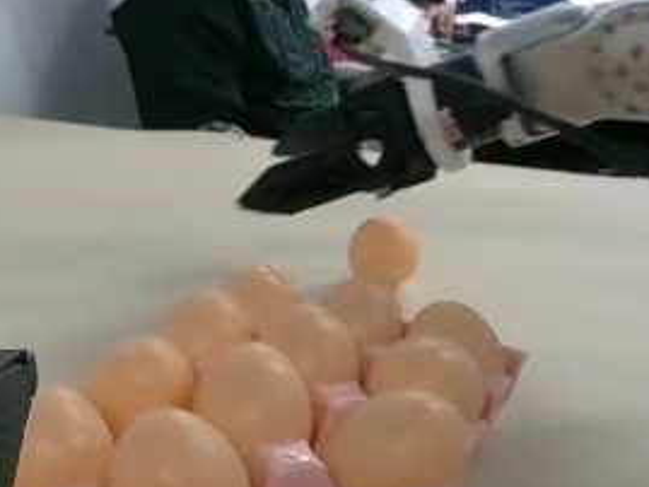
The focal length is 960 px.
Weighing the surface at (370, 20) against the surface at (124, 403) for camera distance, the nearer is the surface at (124, 403).
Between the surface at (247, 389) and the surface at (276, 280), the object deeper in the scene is the surface at (276, 280).
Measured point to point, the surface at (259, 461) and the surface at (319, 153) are 0.240 meters apart.
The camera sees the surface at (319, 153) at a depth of 0.476 meters.
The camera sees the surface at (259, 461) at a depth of 0.259 meters.
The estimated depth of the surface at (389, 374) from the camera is 0.311 meters.
